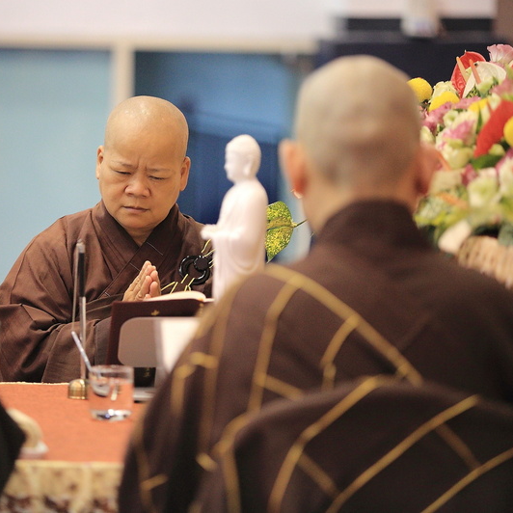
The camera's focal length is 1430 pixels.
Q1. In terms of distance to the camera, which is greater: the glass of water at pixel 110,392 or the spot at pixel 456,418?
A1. The glass of water at pixel 110,392

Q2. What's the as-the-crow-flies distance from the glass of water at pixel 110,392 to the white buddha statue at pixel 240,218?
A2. 0.34 m

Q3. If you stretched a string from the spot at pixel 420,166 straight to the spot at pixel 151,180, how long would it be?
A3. 1.13 m

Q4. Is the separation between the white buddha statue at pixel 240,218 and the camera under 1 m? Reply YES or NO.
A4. NO

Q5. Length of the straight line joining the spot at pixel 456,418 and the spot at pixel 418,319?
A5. 0.14 m

